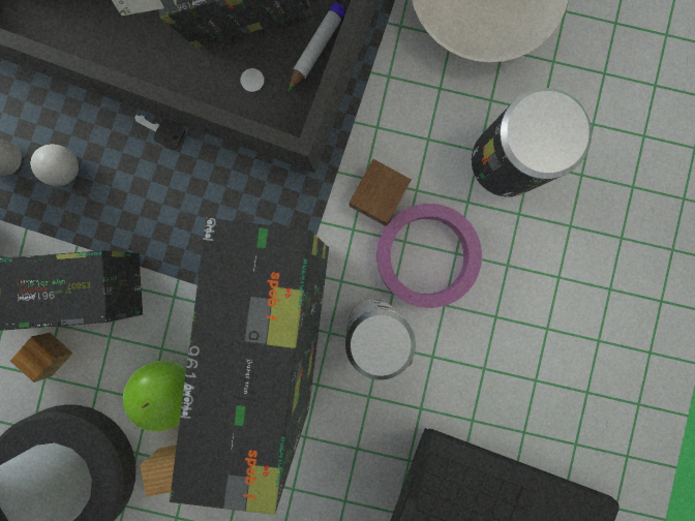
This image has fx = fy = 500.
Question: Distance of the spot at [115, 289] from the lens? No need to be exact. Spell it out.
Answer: four hundred fifty-five millimetres

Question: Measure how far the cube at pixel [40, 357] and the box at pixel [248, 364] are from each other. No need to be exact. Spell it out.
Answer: three hundred three millimetres

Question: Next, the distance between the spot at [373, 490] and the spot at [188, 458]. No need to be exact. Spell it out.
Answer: two hundred seventy-three millimetres

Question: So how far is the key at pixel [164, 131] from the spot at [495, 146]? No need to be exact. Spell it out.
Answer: three hundred twenty-three millimetres

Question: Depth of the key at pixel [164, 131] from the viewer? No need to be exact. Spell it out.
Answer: five hundred nine millimetres

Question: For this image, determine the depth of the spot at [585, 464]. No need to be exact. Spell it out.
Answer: five hundred two millimetres

